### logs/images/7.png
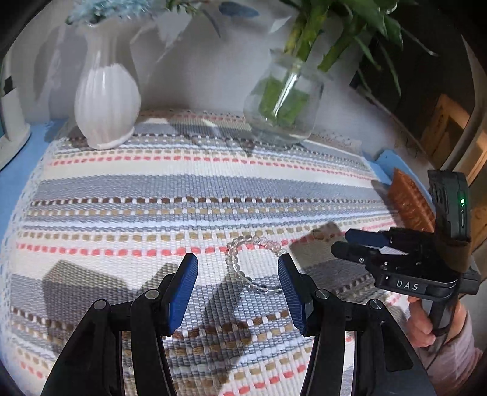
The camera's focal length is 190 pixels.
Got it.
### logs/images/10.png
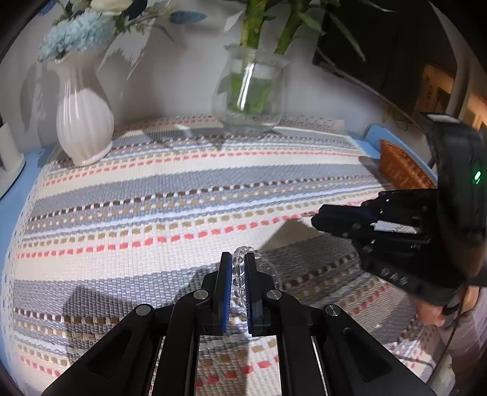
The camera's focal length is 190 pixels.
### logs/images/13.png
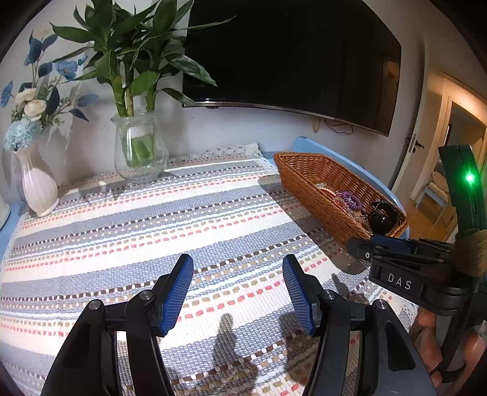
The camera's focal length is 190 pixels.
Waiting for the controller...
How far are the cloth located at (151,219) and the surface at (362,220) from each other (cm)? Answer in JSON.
{"answer_cm": 38.7}
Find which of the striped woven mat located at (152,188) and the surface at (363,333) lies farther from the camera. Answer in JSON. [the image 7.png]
{"answer": "striped woven mat located at (152,188)"}
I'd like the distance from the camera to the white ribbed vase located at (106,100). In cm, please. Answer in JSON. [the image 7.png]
{"answer_cm": 14.4}
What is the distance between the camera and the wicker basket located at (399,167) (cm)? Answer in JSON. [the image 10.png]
{"answer_cm": 27.4}
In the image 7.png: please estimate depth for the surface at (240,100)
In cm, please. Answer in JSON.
{"answer_cm": 32.4}
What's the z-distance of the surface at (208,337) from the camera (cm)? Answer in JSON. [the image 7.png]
{"answer_cm": 11.4}
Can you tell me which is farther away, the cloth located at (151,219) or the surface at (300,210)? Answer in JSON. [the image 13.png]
{"answer": "surface at (300,210)"}
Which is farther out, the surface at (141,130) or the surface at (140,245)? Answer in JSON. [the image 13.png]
{"answer": "surface at (141,130)"}
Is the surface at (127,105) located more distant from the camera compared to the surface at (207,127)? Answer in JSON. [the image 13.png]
{"answer": false}
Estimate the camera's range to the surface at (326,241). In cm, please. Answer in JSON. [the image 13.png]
{"answer_cm": 28.9}
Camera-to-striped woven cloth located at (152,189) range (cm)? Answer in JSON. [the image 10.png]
{"answer_cm": 19.7}
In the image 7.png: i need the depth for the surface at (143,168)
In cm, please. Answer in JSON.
{"answer_cm": 19.6}
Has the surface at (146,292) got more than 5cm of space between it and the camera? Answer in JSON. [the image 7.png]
{"answer": true}
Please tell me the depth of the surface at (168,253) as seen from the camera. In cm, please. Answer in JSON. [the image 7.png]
{"answer_cm": 14.7}
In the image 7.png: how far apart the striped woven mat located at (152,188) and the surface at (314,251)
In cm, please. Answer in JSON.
{"answer_cm": 18.8}
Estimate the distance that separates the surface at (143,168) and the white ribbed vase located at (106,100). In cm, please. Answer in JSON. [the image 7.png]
{"answer_cm": 9.6}
